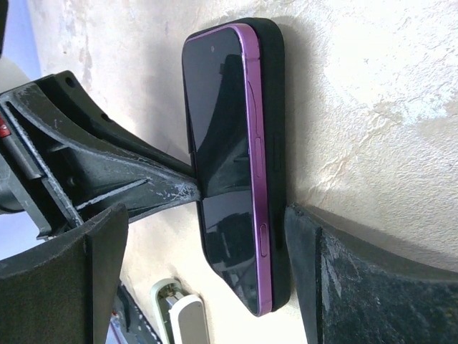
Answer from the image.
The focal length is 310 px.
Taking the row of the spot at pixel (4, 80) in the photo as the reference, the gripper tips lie below it.
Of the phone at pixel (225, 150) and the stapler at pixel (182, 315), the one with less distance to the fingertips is the phone.
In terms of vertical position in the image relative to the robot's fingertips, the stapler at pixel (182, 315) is further down.
